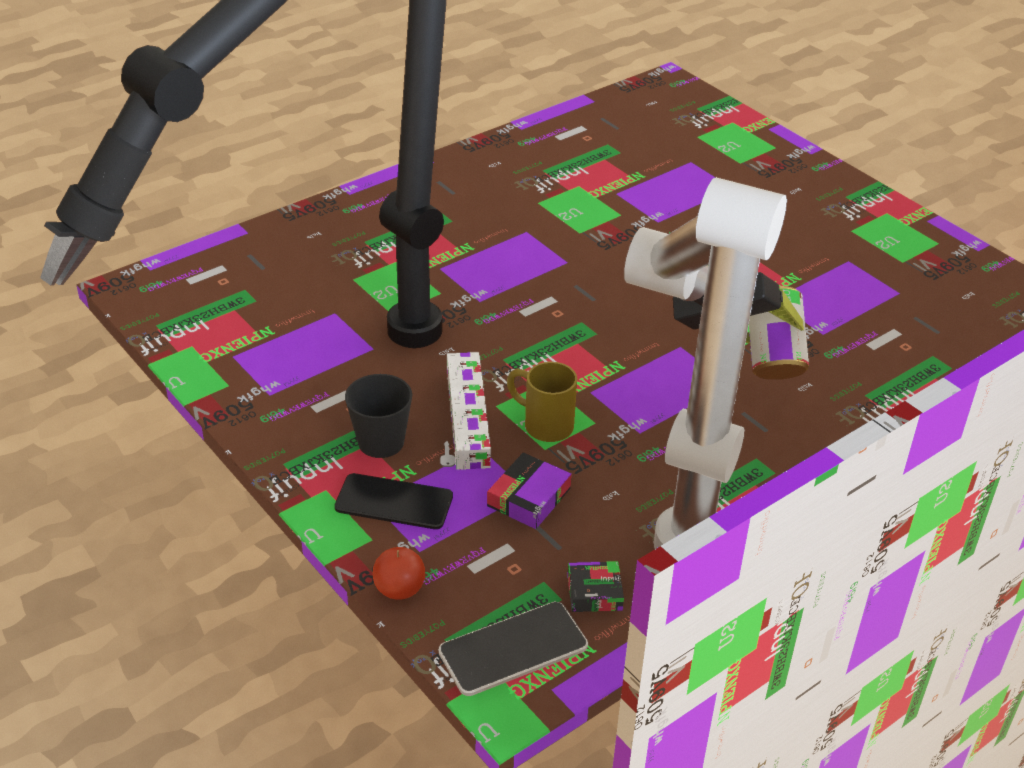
Which sits in front relative to the camera, the cup located at 379,402 or the phone located at 512,648?
A: the cup B: the phone
B

Which sits in front relative to the camera, the surface at 847,554 or the surface at 438,525?
A: the surface at 847,554 B: the surface at 438,525
A

Which sits in front relative to the camera, the box located at 529,490 or the surface at 746,56?
A: the surface at 746,56 B: the box located at 529,490
B

Which sits in front relative to the camera, the surface at 441,223 or the surface at 717,484?
A: the surface at 717,484 B: the surface at 441,223
A

